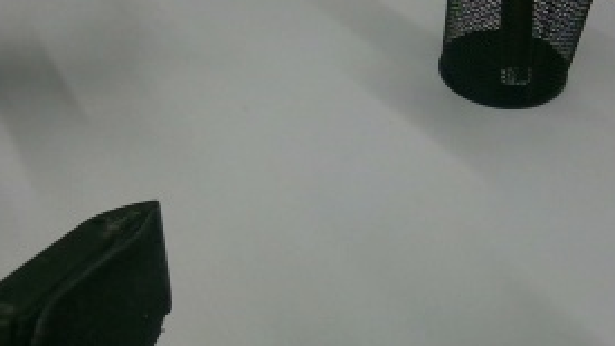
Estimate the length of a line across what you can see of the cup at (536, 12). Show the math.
Physical span ~ 7.7 cm
Edge pixels: (449, 4), (587, 17)
Span in the image = sqrt((587 - 449)**2 + (17 - 4)**2) = 139 px
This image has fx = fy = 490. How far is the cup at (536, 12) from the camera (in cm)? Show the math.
Depth = focal length * physical span / span in the image = 490 * 7.7 / 139 = 27.1 cm
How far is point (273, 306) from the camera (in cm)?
21.3
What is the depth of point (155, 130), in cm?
29.4
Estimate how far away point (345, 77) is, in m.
0.324
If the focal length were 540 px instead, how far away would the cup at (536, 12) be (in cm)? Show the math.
Depth = focal length * physical span / span in the image = 540 * 7.7 / 139 = 29.9 cm
